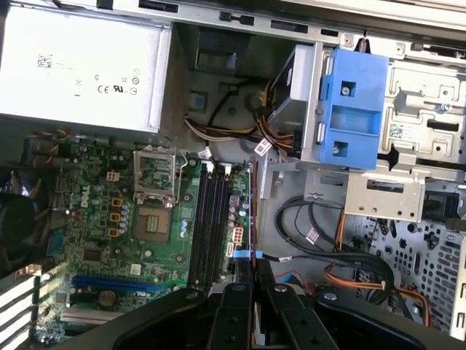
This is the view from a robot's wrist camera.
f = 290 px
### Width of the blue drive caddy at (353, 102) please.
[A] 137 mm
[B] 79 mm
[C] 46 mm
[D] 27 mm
C

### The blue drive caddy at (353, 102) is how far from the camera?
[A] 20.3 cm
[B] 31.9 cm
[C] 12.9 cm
A

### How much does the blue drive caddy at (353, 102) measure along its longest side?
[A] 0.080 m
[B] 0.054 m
A

